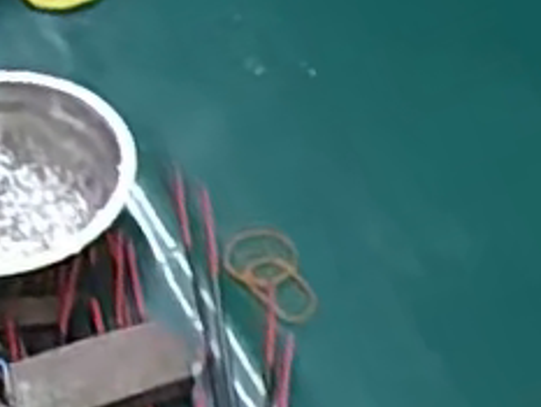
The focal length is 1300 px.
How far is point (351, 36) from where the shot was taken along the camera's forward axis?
737 mm

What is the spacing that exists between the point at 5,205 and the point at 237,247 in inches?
4.46

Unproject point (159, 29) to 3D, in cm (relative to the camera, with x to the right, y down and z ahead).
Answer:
(-6.2, -9.6, 72.9)

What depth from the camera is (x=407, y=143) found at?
27.38 inches

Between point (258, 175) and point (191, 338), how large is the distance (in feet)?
0.477

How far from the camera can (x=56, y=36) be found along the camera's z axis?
704 millimetres

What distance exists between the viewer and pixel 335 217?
2.193ft

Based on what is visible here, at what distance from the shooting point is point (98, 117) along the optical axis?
617 mm

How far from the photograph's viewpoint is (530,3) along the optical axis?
769 mm

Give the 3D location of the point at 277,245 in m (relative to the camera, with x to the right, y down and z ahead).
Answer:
(0.003, 0.019, 0.607)

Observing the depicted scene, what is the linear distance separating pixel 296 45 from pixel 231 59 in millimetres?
36

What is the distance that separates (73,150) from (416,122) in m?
0.190

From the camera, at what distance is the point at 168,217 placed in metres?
0.621

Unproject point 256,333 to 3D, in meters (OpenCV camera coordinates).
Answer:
(-0.006, 0.059, 0.588)

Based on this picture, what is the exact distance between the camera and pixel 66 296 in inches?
22.34

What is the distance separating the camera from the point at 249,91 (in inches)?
27.17
